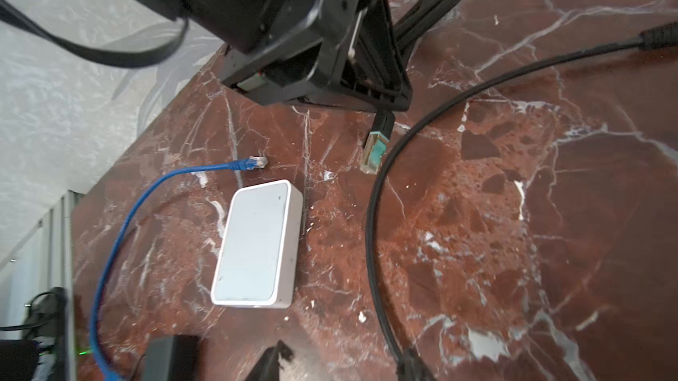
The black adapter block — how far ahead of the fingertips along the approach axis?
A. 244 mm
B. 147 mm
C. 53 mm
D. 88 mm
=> D
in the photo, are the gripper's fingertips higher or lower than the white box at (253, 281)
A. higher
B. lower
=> B
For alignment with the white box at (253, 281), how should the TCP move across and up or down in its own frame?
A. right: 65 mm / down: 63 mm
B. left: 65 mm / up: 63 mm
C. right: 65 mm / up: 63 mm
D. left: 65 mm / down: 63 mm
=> D
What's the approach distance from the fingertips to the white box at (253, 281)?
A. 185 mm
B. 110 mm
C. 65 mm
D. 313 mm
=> B
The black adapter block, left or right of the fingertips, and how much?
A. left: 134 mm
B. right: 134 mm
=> A
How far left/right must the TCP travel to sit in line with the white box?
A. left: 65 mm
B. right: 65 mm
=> A
